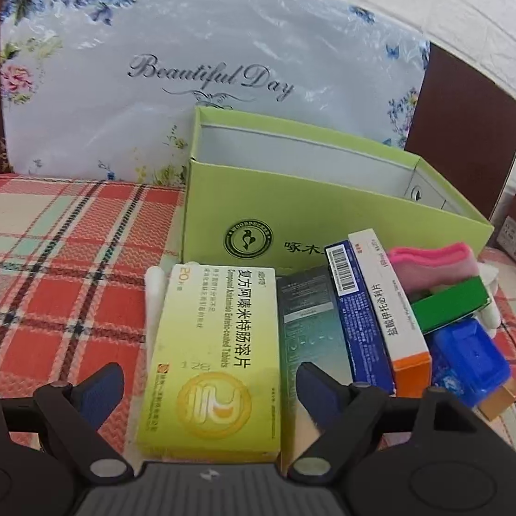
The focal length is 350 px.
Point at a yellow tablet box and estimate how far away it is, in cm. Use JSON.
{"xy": [212, 397], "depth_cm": 15.5}
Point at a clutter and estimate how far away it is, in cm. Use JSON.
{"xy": [470, 366], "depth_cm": 15.2}
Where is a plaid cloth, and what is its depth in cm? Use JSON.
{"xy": [9, 282], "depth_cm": 22.2}
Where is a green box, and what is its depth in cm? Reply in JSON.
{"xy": [274, 190], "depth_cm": 21.8}
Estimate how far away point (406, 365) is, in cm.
13.0
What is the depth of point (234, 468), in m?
0.060
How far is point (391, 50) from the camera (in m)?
0.272
